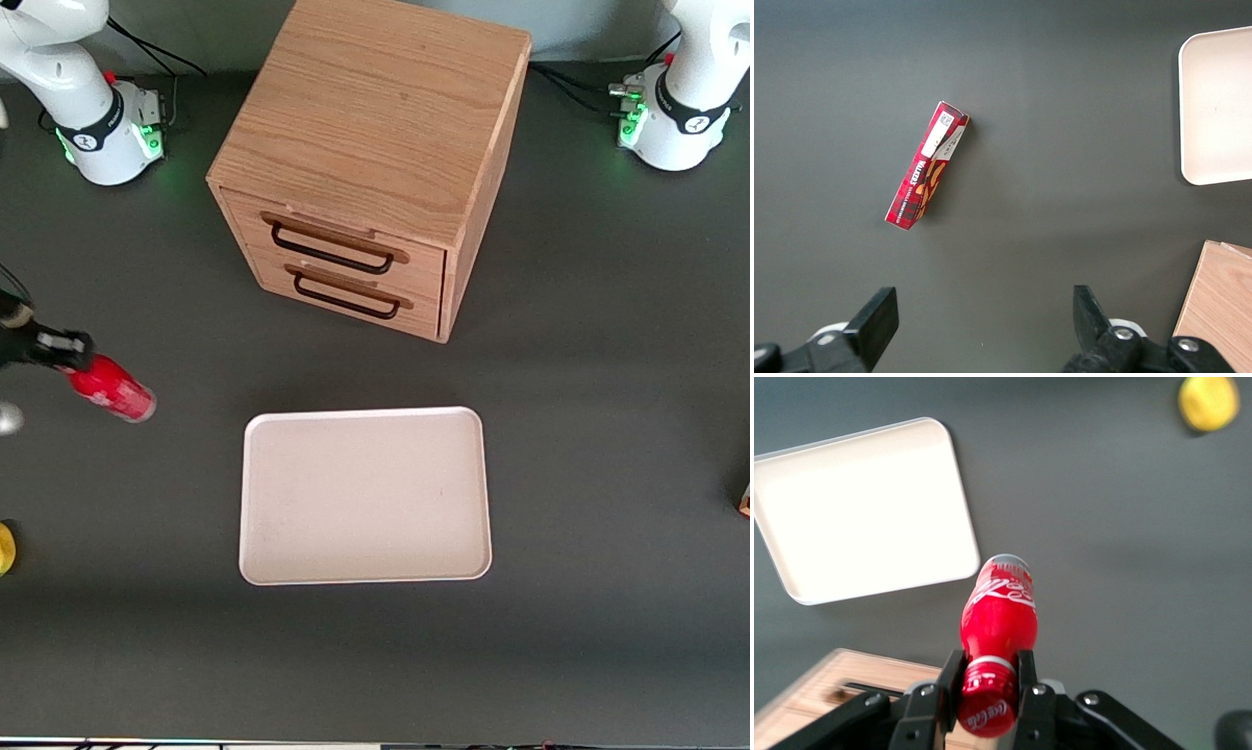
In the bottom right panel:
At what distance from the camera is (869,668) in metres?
0.56

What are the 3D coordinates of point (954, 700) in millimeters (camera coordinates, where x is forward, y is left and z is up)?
(124, 22, -57)

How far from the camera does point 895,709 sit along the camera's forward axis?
10.6cm

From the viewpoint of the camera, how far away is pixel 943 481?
0.48m

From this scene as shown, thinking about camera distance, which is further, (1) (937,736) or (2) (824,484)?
(2) (824,484)

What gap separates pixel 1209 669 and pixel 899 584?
0.59m

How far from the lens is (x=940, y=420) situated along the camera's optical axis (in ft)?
1.50

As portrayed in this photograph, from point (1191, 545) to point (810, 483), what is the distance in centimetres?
63.9

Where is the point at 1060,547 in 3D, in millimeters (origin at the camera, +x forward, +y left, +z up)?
(504, -90, 28)

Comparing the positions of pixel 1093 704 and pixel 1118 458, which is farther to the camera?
pixel 1118 458

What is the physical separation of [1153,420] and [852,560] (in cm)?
53.9

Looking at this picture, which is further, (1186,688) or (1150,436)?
(1186,688)

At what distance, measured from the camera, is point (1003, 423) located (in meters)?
0.45

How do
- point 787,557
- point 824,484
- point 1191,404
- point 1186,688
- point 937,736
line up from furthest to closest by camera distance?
point 1186,688
point 787,557
point 824,484
point 1191,404
point 937,736

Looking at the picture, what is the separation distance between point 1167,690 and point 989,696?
0.58 metres

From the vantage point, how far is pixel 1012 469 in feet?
1.55

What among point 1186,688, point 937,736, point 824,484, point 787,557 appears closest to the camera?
point 937,736

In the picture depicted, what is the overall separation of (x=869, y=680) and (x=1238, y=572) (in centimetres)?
66.8

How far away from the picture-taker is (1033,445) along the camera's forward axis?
0.46 meters

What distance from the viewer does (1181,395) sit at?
43.1 cm

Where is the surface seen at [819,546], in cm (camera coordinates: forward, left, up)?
(52.3, 32.8, 3.0)

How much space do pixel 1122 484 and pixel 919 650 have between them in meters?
0.47

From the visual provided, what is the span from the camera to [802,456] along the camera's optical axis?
1.578ft
